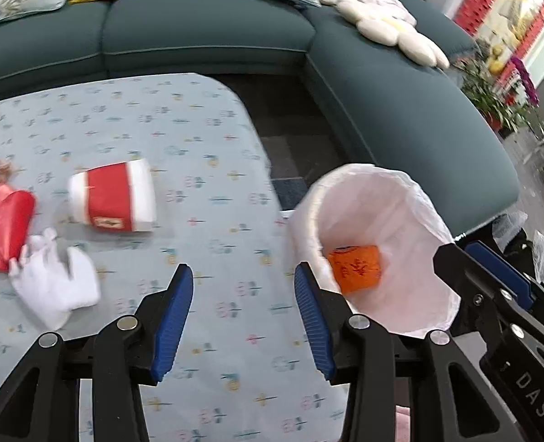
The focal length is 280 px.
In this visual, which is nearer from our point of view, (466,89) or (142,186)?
(142,186)

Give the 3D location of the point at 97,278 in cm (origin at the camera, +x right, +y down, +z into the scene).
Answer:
(-16.9, 6.0, 23.3)

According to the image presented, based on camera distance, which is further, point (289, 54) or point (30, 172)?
point (289, 54)

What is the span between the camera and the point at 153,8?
1.971 ft

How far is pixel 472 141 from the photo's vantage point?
693 mm

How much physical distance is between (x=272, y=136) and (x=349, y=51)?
0.432 metres

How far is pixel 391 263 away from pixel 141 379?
0.462 m

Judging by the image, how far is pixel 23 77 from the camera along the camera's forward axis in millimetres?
491

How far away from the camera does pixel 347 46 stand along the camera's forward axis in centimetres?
75.6

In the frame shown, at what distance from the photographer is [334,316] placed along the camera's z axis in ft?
0.288

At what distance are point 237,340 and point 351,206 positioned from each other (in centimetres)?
28.5

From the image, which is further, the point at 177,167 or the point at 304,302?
the point at 177,167

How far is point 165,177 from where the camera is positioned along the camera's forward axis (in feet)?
1.014

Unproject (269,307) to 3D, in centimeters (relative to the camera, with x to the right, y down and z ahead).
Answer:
(-0.1, 8.8, 27.4)

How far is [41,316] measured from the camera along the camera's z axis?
0.180 meters

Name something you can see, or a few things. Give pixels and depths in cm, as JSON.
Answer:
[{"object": "white-lined trash bin", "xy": [419, 196], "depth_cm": 38.6}, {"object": "orange wrapper", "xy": [355, 267], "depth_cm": 47.9}, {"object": "crumpled white tissue", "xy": [55, 285], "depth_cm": 19.0}, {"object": "red packet", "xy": [5, 230], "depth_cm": 18.9}, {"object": "light blue patterned cloth", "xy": [160, 128], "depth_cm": 34.1}, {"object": "red-and-white paper cup", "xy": [114, 203], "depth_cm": 23.8}]

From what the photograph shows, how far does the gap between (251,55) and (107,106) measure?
0.622 metres

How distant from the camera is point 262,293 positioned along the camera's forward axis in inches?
10.97
